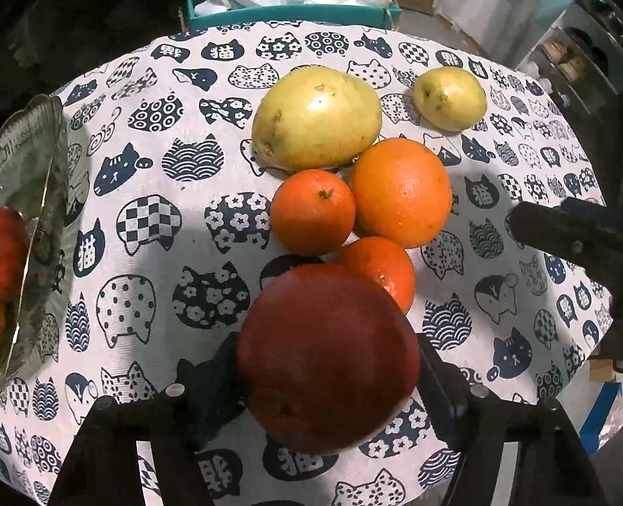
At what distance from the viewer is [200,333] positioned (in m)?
0.120

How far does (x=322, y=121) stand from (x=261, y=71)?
12.4cm

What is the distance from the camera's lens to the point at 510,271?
0.576ft

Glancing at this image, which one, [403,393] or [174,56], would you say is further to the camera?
[174,56]

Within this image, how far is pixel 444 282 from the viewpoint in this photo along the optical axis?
0.534ft

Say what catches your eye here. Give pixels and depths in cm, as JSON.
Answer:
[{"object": "cat-print tablecloth", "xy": [160, 152], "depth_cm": 14.4}, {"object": "big round dark-red fruit", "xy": [328, 356], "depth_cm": 7.5}]

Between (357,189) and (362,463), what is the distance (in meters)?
0.146

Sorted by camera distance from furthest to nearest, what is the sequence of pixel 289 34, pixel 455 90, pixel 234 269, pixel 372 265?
pixel 289 34 → pixel 455 90 → pixel 234 269 → pixel 372 265

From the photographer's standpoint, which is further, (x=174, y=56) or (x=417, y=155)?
(x=174, y=56)

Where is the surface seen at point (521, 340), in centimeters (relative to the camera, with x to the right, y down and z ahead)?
(15.3, 6.2, 14.6)

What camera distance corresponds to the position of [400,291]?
0.119 m

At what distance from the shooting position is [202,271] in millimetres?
133

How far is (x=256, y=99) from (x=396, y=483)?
27.0 cm

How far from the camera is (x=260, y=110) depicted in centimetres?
13.1

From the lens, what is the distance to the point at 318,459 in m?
0.111

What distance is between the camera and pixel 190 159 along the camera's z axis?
151 millimetres

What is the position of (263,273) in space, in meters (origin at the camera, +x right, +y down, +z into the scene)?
(-0.026, 0.011, 0.145)

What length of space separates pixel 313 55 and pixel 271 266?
19.9cm
